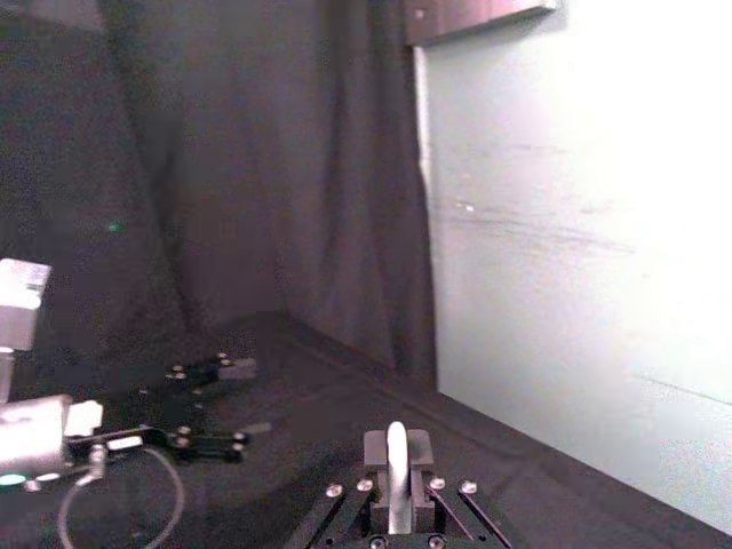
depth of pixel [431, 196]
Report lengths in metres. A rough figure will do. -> About 0.90 m from the camera.
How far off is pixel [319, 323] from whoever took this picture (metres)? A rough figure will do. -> 0.94 m.
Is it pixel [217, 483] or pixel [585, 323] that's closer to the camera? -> Pixel [217, 483] is nearer.
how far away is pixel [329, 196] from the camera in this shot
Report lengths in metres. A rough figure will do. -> Estimated at 0.87 m.
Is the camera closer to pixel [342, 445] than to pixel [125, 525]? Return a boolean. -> false
